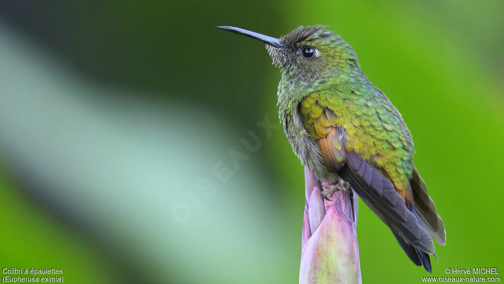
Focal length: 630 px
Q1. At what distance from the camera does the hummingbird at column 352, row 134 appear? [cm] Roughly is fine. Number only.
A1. 17

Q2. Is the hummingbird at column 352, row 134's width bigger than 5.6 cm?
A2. No

